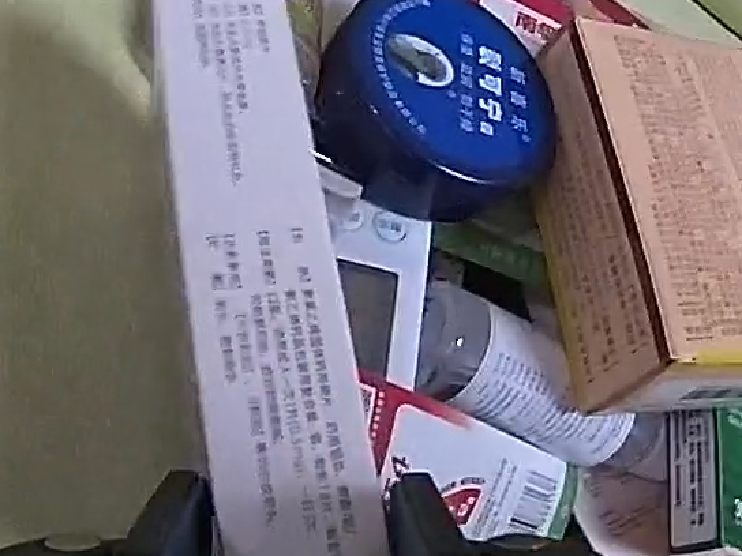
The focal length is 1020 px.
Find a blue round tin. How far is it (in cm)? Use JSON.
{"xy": [434, 101], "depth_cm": 26.0}
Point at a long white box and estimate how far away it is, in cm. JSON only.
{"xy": [257, 244], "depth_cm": 16.5}
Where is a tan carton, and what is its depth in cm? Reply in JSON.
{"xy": [693, 210], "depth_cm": 25.3}
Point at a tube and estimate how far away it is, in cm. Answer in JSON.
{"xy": [523, 380], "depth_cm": 26.6}
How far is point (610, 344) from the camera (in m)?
0.255
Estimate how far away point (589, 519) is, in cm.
30.2
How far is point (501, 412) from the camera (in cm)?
26.8
